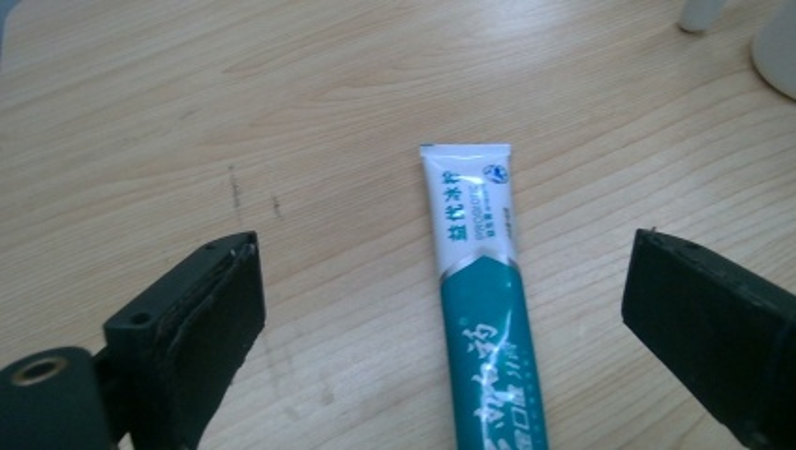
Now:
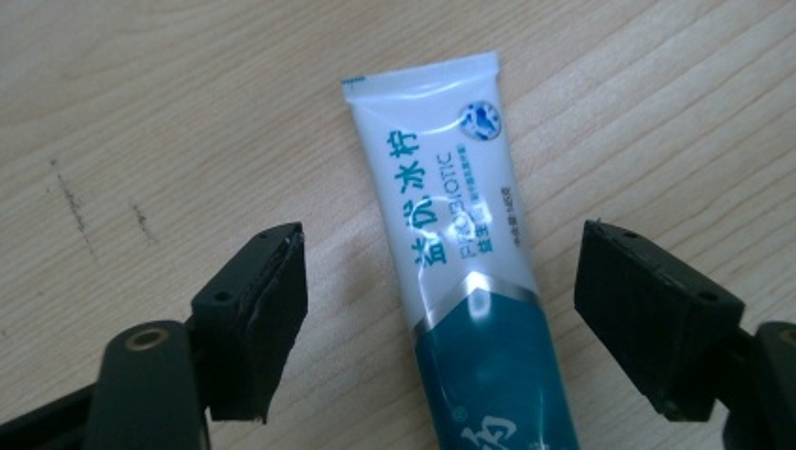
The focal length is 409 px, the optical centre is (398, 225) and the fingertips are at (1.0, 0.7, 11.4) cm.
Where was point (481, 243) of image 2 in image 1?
[488, 231]
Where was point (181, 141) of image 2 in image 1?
[313, 166]
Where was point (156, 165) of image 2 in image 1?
[294, 177]
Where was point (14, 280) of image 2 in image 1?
[183, 230]
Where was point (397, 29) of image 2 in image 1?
[454, 127]
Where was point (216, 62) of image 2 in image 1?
[345, 129]
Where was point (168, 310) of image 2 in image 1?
[278, 261]
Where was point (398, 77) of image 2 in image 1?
[453, 148]
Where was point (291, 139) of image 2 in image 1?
[381, 174]
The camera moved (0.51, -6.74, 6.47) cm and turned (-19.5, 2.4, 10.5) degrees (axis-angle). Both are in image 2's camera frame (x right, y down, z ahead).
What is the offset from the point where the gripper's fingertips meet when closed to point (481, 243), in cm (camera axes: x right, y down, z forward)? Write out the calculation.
In image 1: (488, 231)
Lens distortion: small
Corrected for the turn = (488, 231) rotated by (19.5, -2.4, -10.5) degrees = (461, 72)
Disparity in y = 72 - 243 = -171 px
Pixels from centre = 72 - 225 = -153 px
Depth = (focal length · move down - pixels from centre · move ahead) / disparity = (409 · (-6.74) - (-153) · 6.47) / (-171) = (-2756.66 - (-989.91)) / (-171) = -1766.75 / (-171) = 10.3 cm
Right of the camera = (x - centre x) · depth / focal length = (481 - 398) · 10.3 / 409 = 2.1 cm
Down from the camera = (y - centre y) · depth / focal length = (243 - 225) · 10.3 / 409 = 0.5 cm
Offset = (right, down, depth) - fingertips = (2.1, 0.5, 10.3) - (1.0, 0.7, 11.4) = (1.1, -0.2, -1.1) cm
Would the fingertips close on that exact spot? yes
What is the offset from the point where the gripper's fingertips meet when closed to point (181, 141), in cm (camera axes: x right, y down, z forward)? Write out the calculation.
In image 1: (313, 166)
Lens distortion: small
Corrected for the turn = (313, 166) rotated by (19.5, -2.4, -10.5) degrees = (260, 31)
Disparity in y = 31 - 141 = -110 px
Pixels from centre = 31 - 225 = -194 px
Depth = (focal length · move down - pixels from centre · move ahead) / disparity = (409 · (-6.74) - (-194) · 6.47) / (-110) = (-2756.66 - (-1255.18)) / (-110) = -1501.48 / (-110) = 13.6 cm
Right of the camera = (x - centre x) · depth / focal length = (181 - 398) · 13.6 / 409 = -7.2 cm
Down from the camera = (y - centre y) · depth / focal length = (141 - 225) · 13.6 / 409 = -2.8 cm
Offset = (right, down, depth) - fingertips = (-7.2, -2.8, 13.6) - (1.0, 0.7, 11.4) = (-8.2, -3.5, 2.2) cm
Would the fingertips close on that exact spot? no
